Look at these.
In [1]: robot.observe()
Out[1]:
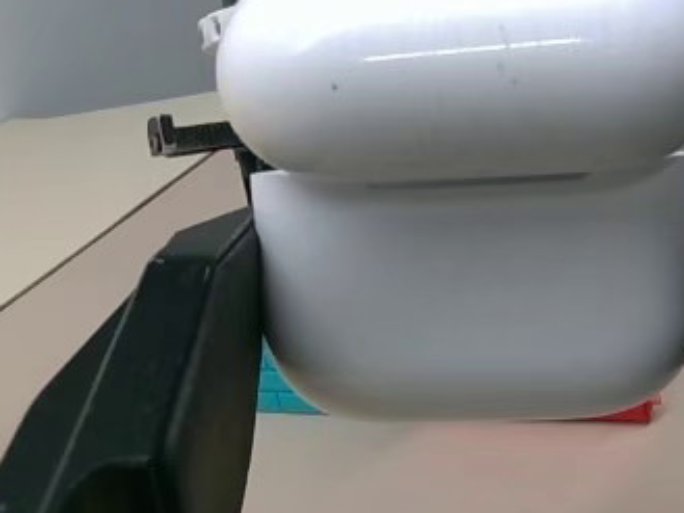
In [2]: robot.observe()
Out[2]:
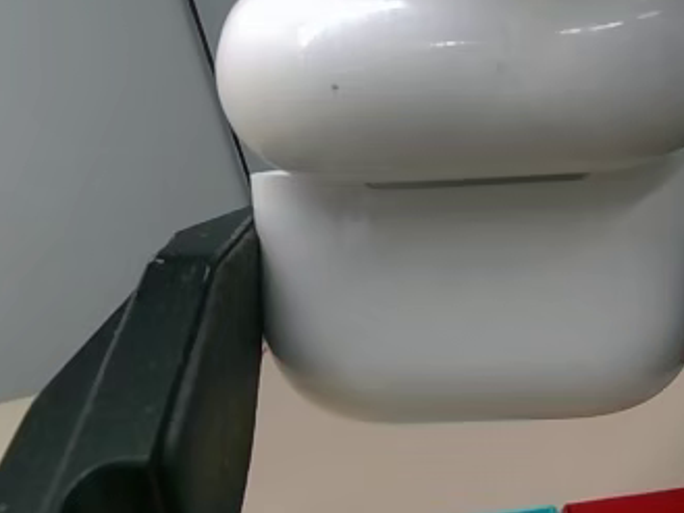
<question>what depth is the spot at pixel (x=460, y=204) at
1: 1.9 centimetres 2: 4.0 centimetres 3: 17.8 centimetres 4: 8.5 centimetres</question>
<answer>4</answer>
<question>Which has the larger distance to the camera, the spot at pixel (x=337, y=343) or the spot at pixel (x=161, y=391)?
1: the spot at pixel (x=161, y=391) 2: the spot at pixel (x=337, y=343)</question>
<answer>2</answer>
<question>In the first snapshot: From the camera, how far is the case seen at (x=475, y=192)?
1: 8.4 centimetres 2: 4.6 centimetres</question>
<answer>1</answer>
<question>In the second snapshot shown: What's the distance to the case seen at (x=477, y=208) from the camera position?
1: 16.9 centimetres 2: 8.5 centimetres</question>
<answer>2</answer>
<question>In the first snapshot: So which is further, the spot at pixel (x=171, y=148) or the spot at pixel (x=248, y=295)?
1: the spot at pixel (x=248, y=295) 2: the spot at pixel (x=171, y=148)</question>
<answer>2</answer>
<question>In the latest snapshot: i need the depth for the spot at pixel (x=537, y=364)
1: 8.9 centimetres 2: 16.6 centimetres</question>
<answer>1</answer>
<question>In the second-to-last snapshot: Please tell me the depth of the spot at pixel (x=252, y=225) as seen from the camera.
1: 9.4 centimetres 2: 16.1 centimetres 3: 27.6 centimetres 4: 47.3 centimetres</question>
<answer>1</answer>
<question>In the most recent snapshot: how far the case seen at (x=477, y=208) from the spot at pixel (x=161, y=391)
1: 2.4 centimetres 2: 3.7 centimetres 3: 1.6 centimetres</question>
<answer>2</answer>
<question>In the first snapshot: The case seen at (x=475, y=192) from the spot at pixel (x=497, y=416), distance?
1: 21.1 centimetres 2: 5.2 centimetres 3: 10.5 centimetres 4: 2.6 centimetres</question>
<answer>4</answer>
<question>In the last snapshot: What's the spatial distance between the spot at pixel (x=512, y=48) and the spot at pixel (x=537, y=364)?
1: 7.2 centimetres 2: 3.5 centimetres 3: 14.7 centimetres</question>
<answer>2</answer>
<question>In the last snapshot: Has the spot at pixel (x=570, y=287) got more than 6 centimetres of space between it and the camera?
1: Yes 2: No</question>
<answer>1</answer>
